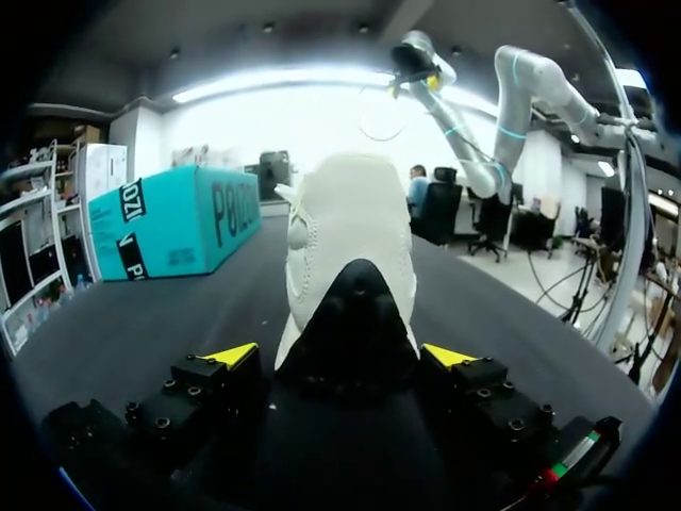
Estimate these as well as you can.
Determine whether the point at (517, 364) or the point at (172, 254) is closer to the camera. The point at (517, 364)
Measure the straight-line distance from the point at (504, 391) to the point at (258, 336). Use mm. Approx. 166 millimetres
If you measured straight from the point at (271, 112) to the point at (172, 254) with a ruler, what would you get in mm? Approx. 3216 millimetres
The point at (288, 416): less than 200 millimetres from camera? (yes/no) Yes
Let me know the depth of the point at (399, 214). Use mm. Approx. 91 millimetres
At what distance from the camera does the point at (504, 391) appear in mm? Approx. 51 millimetres
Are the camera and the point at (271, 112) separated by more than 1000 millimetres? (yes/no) Yes
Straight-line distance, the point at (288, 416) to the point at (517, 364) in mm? Approx. 154 millimetres
